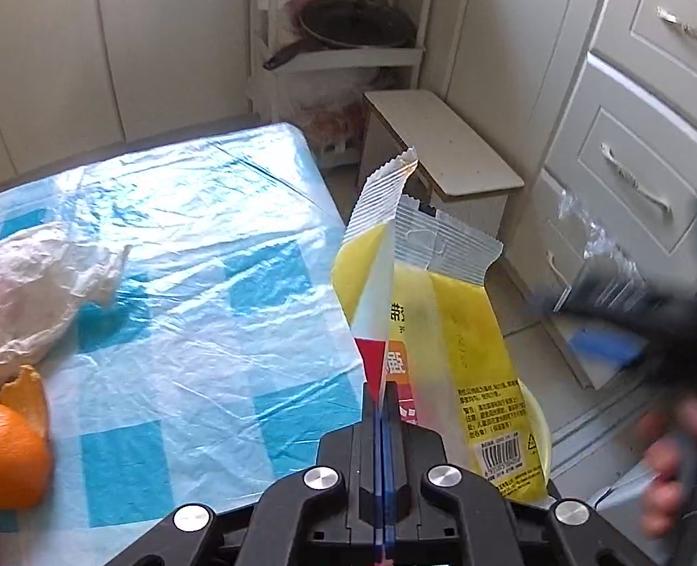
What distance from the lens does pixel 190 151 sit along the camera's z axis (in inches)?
14.23

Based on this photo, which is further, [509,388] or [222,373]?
[222,373]

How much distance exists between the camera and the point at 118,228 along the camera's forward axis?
295 mm

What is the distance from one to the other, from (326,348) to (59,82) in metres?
1.041

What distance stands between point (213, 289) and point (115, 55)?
904mm

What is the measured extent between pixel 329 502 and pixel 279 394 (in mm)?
150

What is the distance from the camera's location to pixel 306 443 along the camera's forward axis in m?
0.203

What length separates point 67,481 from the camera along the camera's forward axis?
17.3 cm

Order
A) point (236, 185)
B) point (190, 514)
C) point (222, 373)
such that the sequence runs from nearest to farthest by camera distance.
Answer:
point (190, 514)
point (222, 373)
point (236, 185)

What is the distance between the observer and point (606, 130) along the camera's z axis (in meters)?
0.472

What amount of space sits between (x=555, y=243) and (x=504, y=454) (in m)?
0.583

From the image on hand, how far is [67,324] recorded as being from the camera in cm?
22.7

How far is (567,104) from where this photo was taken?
0.531 metres

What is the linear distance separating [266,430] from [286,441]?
13mm

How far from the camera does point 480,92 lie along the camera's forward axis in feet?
2.383

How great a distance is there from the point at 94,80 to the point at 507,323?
1.128 meters

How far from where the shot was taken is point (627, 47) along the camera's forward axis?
0.387 m

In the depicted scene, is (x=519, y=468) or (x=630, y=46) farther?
(x=630, y=46)

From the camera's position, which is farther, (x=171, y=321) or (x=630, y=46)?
(x=630, y=46)

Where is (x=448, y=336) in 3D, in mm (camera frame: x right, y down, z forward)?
(38, 20, 154)

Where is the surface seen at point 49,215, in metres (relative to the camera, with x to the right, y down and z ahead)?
(-0.273, -0.062, 0.301)

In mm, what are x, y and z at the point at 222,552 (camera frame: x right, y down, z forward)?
(-25, 52, 64)

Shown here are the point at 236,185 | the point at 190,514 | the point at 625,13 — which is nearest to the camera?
the point at 190,514
